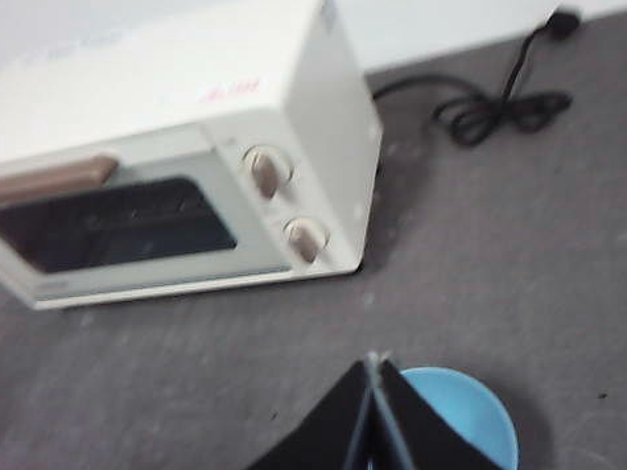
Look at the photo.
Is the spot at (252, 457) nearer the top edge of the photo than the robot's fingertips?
No.

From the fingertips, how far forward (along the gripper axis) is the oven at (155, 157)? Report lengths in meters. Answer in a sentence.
The axial distance from the jaws to the oven at (155, 157) is 0.330 meters.

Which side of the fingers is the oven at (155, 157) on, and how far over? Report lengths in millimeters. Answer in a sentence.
With respect to the gripper tips, the lateral displacement of the oven at (155, 157) is 164 millimeters left.

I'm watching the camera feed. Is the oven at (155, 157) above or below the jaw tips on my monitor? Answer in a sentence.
In the photo, the oven at (155, 157) is above the jaw tips.

